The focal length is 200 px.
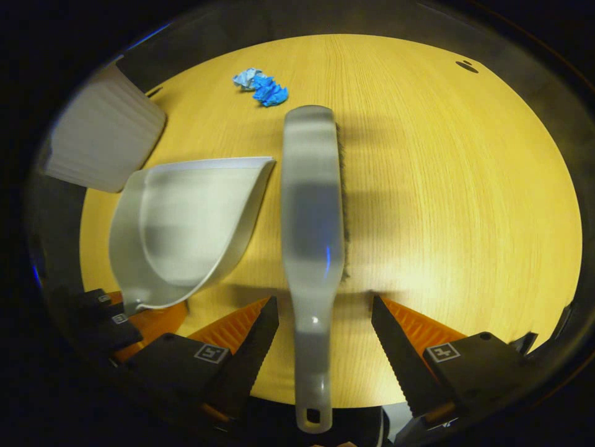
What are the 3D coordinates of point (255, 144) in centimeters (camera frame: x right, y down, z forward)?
(-4.6, -9.4, 19.3)

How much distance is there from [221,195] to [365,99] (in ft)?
0.668

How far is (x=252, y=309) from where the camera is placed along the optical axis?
121 mm

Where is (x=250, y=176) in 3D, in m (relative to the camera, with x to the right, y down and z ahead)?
(-0.046, -0.052, 0.186)

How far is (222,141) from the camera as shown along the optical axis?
0.204 meters

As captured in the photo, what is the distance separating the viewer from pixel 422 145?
0.519 ft

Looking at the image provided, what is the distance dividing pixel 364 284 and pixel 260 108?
0.808ft

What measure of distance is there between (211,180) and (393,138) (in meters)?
0.195

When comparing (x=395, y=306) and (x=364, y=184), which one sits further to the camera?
(x=364, y=184)

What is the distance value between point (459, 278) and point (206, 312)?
0.252 metres

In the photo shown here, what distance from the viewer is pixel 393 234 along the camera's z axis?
0.150 m

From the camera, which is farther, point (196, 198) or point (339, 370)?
point (196, 198)

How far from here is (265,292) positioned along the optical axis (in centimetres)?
16.3

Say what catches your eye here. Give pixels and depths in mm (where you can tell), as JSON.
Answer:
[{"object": "broom", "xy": [312, 212]}, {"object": "dustpan", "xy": [180, 223], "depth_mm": 190}]

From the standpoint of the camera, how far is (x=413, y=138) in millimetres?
161

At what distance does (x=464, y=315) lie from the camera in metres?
0.121

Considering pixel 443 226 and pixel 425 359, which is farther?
pixel 443 226

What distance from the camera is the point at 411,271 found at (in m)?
0.142
